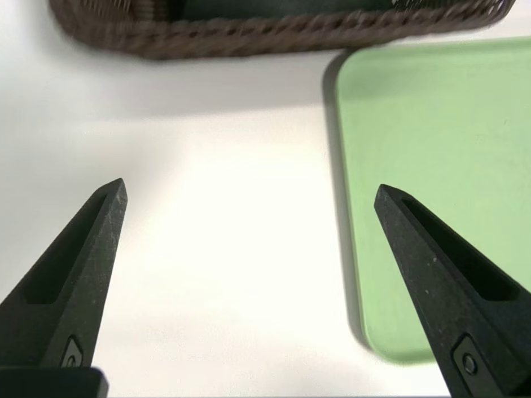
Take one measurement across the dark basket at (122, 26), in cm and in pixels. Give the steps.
Physical size ≈ 26.1 cm
Opposite edges: (63, 29), (467, 29)
Apparent size = 467 - 63 = 404 px
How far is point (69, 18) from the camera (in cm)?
21.0
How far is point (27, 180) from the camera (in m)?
0.308
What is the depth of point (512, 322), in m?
0.071
